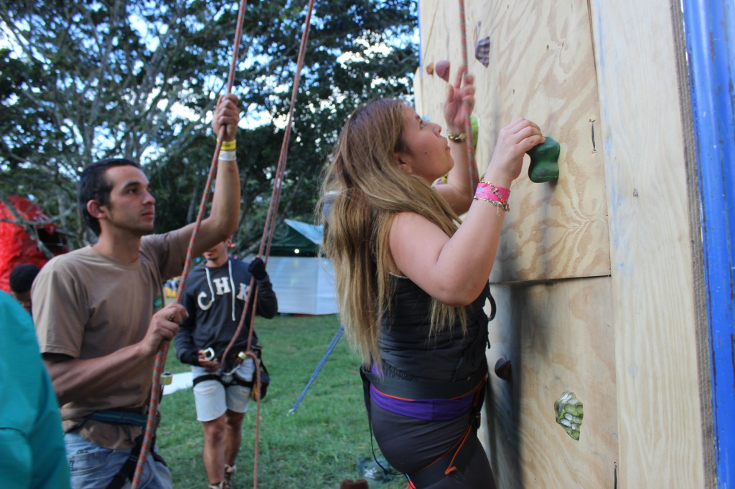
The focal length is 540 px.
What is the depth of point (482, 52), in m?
2.104
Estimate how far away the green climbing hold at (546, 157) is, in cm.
141.5
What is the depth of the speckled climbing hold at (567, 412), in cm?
138.3
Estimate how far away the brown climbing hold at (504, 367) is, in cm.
189.6
